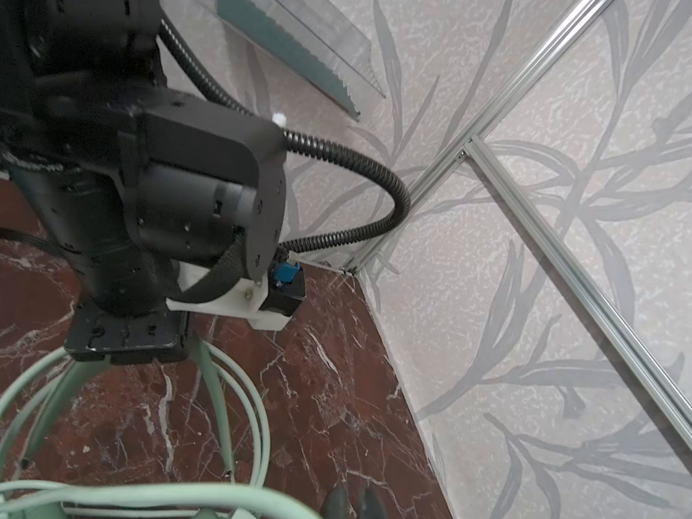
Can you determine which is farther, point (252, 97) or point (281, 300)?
point (252, 97)

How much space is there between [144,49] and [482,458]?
73.2 cm

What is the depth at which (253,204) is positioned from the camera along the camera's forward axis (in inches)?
6.56

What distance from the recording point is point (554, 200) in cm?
67.8

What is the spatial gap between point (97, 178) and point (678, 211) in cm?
69.9

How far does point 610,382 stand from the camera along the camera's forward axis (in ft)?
1.83

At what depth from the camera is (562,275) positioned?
1.985 feet

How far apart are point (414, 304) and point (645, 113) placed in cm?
50.5

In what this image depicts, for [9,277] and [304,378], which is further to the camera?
[304,378]

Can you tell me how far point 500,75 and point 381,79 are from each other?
0.25 m

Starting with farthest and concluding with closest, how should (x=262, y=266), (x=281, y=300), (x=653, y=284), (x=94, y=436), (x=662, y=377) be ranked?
(x=653, y=284) > (x=662, y=377) > (x=94, y=436) > (x=281, y=300) > (x=262, y=266)

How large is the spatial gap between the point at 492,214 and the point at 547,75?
0.26 metres

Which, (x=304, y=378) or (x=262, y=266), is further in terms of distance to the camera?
(x=304, y=378)

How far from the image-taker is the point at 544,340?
63.9 centimetres

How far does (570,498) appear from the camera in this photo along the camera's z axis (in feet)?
1.83

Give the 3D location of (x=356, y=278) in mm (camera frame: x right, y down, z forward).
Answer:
(27, 49, 950)

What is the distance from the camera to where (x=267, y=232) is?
0.19 metres

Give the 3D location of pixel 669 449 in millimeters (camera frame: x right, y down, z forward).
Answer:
(437, 241, 492)

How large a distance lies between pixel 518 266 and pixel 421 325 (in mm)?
236

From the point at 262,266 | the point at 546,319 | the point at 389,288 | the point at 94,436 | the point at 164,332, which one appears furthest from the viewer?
the point at 389,288

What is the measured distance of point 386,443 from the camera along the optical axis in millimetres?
651

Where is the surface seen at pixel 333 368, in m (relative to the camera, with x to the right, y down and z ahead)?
(-0.024, 0.190, 0.688)

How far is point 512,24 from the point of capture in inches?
27.23
